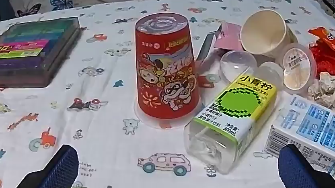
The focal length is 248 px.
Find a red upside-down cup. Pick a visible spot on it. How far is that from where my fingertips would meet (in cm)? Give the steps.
Where the fingertips would meet: at (175, 141), depth ≈ 13.1 cm
Red upside-down cup: at (166, 71), depth ≈ 25.2 cm
Forward = object depth − fingertip depth = 25.2 − 13.1 = 12.1 cm
Right of the fingertips ≈ -0.9 cm
Down from the fingertips ≈ -4.1 cm
Total distance = √(forward² + right² + down²) = √(12.1² + (-0.9)² + (-4.1)²) = 12.8 cm
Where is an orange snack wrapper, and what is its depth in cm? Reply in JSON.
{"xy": [331, 51], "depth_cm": 31.1}
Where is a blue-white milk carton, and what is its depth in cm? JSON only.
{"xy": [321, 134], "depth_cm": 20.7}
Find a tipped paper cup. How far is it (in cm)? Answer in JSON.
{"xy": [264, 33], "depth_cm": 34.1}
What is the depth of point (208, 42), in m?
0.375
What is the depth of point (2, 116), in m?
0.306
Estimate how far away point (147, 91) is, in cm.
27.4
